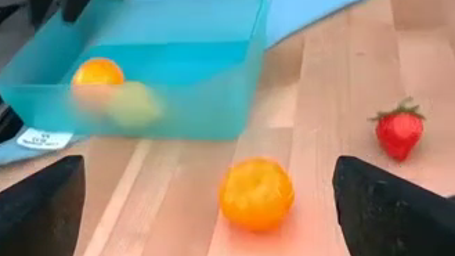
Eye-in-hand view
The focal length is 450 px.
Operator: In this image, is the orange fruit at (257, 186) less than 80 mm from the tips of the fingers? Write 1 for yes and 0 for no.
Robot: 0
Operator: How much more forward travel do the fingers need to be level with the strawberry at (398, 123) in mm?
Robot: about 206 mm
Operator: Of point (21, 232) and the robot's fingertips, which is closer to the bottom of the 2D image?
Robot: point (21, 232)
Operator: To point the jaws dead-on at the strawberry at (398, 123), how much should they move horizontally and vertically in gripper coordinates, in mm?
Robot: 156 mm to the right, then 73 mm down
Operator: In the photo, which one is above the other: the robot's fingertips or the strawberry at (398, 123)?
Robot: the strawberry at (398, 123)
